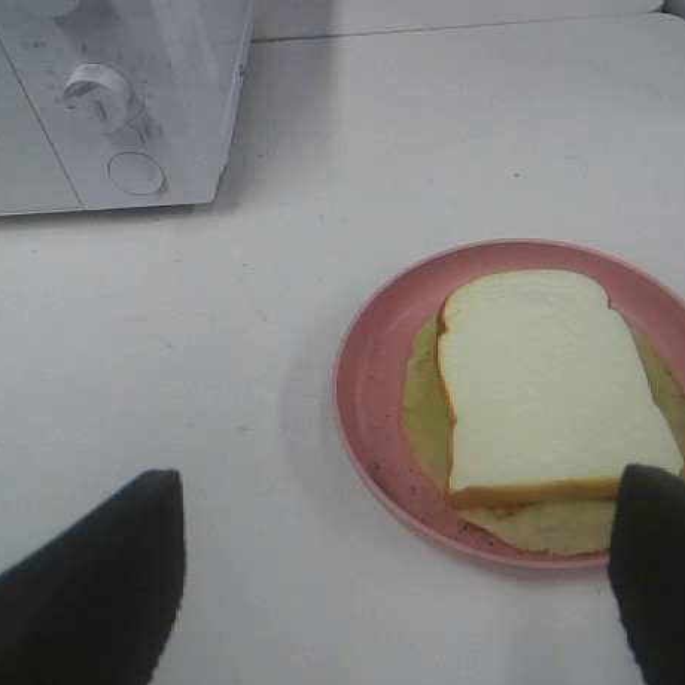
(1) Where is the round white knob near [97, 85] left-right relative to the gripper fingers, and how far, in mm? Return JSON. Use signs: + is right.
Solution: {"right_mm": -166}
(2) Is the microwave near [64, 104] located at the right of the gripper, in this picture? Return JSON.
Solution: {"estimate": false}
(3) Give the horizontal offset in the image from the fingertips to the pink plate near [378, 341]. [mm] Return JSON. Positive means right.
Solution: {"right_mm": -4}
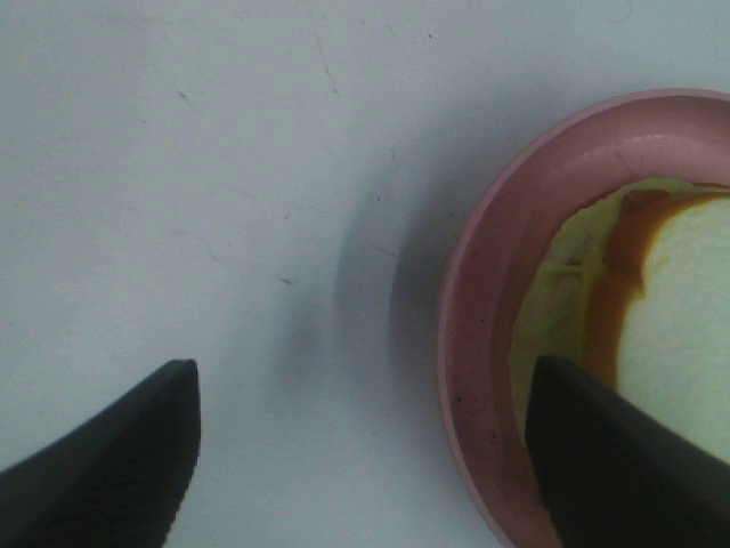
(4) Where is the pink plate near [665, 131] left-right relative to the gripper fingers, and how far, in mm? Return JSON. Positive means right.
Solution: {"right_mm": 128}
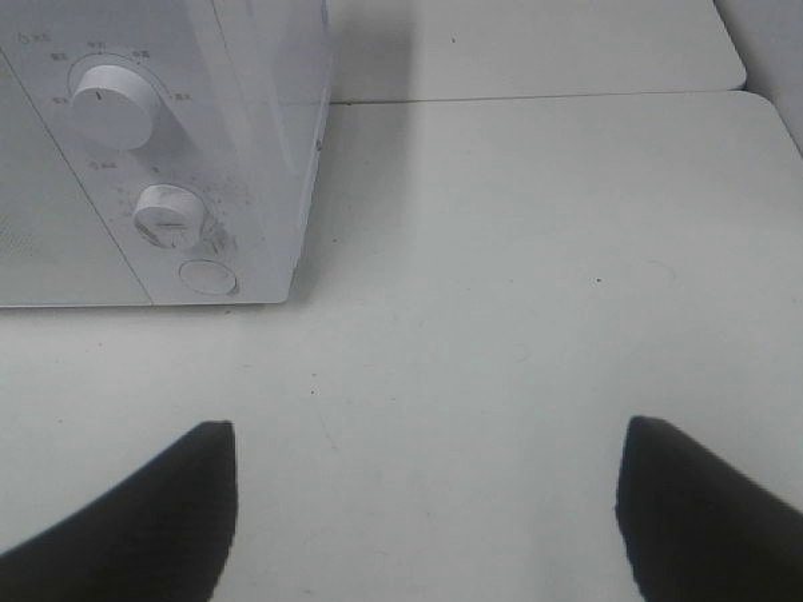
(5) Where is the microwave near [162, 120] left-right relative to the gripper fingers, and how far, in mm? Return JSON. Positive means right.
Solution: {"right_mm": -127}
